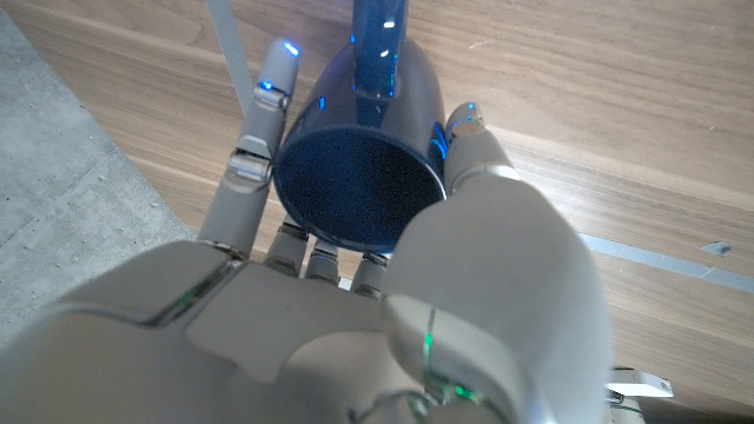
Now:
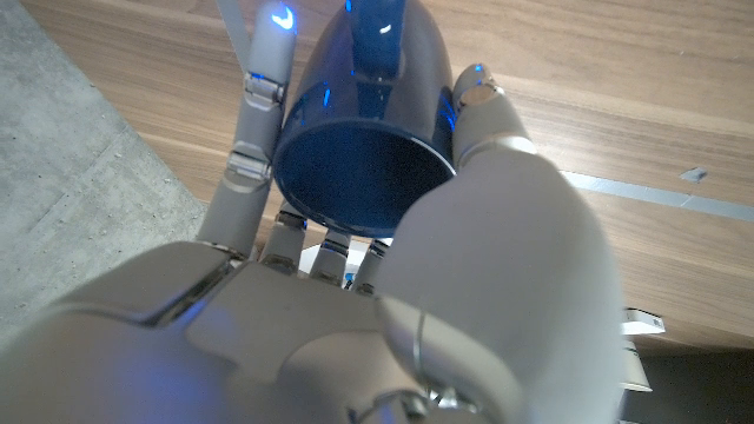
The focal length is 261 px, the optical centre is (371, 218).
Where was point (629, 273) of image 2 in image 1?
[639, 337]
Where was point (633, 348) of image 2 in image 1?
[637, 408]
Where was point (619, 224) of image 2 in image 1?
[632, 288]
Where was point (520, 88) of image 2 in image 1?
[534, 147]
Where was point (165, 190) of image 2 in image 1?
[151, 214]
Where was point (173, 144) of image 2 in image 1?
[163, 169]
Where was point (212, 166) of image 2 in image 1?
[202, 194]
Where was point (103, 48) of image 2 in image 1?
[96, 72]
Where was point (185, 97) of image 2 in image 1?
[179, 125]
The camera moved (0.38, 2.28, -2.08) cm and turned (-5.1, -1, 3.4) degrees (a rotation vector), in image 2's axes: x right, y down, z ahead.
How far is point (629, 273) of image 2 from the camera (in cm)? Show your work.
Match in image 1: (639, 337)
Lens distortion: small, but non-square pixels can throw off triangulation
Estimated depth ≈ 39.3 cm
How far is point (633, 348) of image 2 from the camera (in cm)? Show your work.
Match in image 1: (637, 408)
Lens distortion: small, but non-square pixels can throw off triangulation
Estimated depth ≈ 74.7 cm
